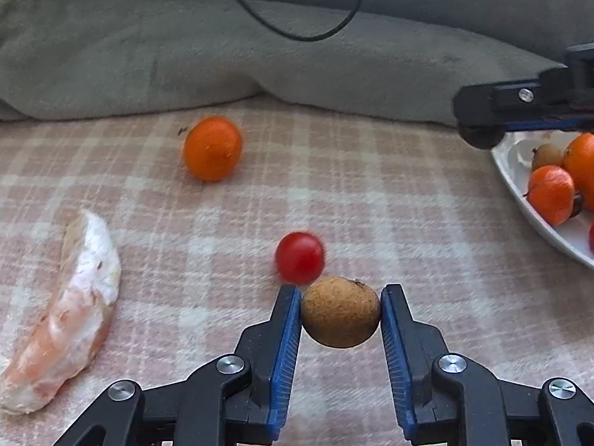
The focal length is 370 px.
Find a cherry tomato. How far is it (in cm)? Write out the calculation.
Pixel: (300, 252)
Opposite edges: (275, 258), (324, 258)
Apparent size = 324 - 275 = 49 px
Physical size ~ 2.2 cm
Depth = focal length * physical size / apparent size = 370 * 2.2 / 49 = 16.6 cm
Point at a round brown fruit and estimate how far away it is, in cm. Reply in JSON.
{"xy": [340, 309], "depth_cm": 10.8}
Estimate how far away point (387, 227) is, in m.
0.209
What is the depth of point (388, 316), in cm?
10.3
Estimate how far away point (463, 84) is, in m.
0.275
